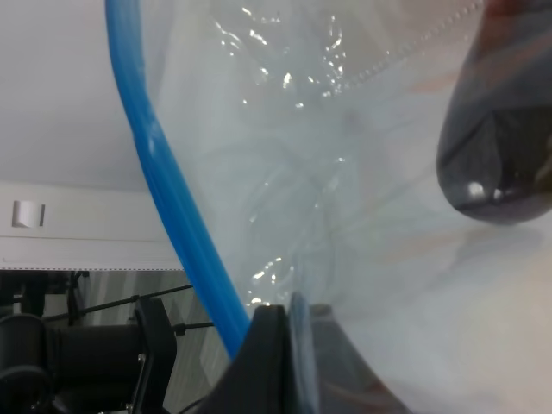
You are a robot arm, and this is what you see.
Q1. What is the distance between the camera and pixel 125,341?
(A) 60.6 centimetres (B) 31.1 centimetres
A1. A

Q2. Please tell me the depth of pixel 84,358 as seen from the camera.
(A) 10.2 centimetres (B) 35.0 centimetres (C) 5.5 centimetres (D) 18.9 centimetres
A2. A

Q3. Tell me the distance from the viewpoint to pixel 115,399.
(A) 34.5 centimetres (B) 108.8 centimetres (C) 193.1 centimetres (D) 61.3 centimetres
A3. D

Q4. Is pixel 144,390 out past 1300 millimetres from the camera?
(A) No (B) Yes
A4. A

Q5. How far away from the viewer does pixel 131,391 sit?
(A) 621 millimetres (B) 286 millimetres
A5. A

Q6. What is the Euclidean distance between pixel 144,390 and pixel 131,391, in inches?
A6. 0.8 inches

